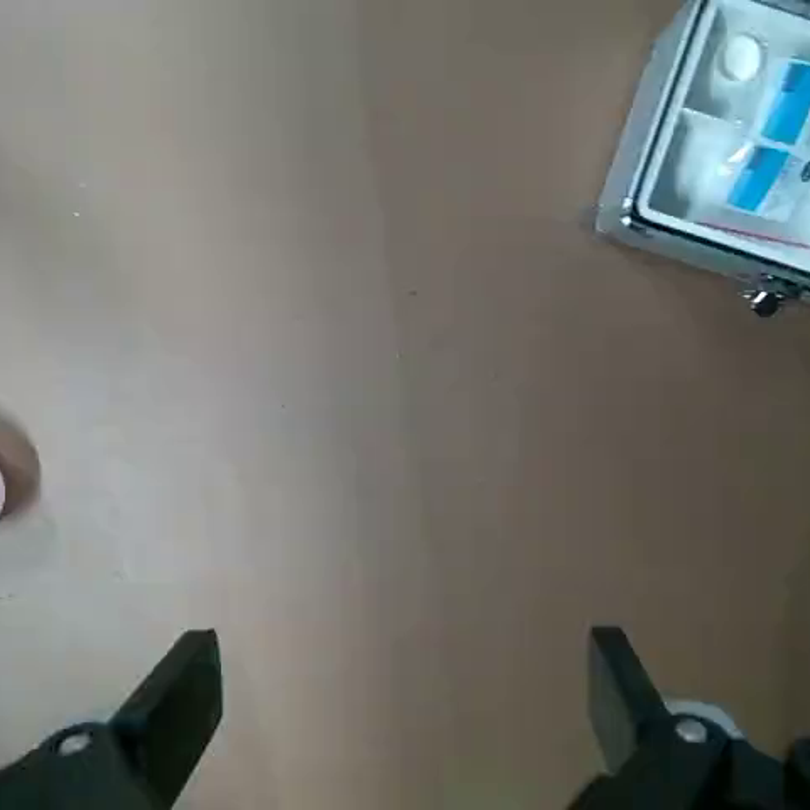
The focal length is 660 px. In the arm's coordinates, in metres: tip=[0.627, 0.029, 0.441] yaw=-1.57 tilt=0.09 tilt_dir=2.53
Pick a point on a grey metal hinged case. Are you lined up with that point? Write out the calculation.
Grey metal hinged case: pixel (802, 151)
Where the gripper would land: (464, 376)
Offset right in the image: about 0.222 m
Offset up in the image: about 0.166 m
Image right, in the arm's axes = (cos(yaw), sin(yaw)) = (cos(-1.57), sin(-1.57)) = (0.001, -1.000)
Image up, in the arm's axes = (-sin(yaw), cos(yaw)) = (1.000, 0.001)
Move = offset right * image right + offset up * image up = 0.222 * (0.001, -1.000) + 0.166 * (1.000, 0.001) = (0.166, -0.222) m
Target = tip + move = (0.627, 0.029) + (0.166, -0.222) = (0.793, -0.193) m
Distance to move = sqrt(0.166^2 + (-0.222)^2) = 0.277 m
Lined up (within 0.02 m)? 0.277 >= 0.02, so no
